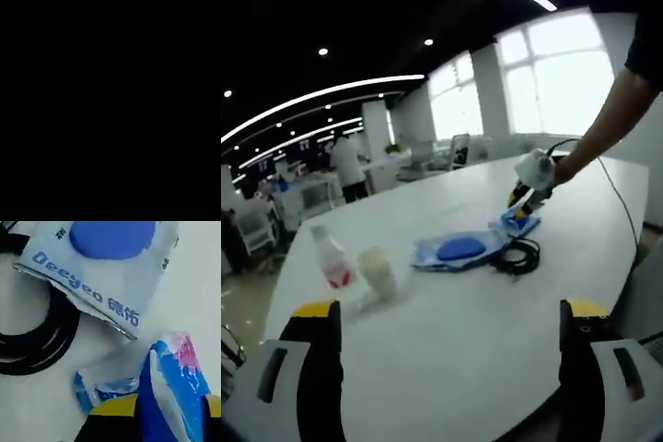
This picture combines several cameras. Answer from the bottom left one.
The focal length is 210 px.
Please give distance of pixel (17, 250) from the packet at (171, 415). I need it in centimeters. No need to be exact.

17 cm

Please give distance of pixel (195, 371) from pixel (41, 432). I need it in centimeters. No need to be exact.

13 cm

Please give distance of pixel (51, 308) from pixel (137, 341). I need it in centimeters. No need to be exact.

7 cm

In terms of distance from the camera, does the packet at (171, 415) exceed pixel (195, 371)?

no

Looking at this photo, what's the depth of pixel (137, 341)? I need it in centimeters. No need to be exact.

17 cm

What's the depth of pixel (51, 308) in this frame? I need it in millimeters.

149 mm

